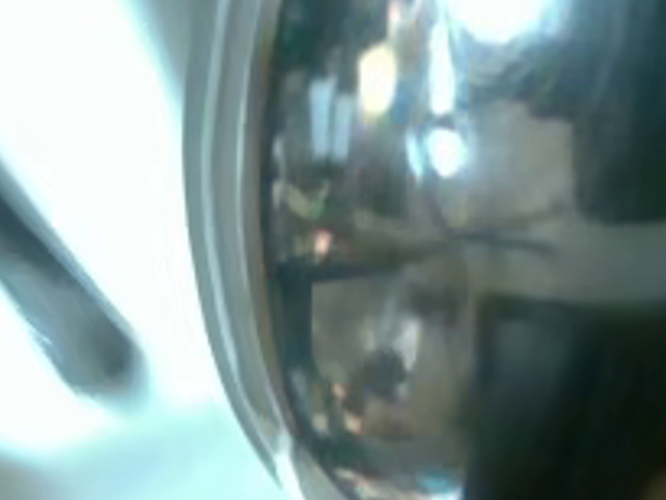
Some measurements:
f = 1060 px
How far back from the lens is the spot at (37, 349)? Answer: 9.6 inches
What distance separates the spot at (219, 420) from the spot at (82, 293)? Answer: 1.7 inches
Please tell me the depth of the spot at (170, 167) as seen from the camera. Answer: 9.5 inches
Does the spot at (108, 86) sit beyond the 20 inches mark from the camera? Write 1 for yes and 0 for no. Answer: 0
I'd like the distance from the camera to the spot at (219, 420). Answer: 10.0 inches
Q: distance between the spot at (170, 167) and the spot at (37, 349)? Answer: 2.0 inches
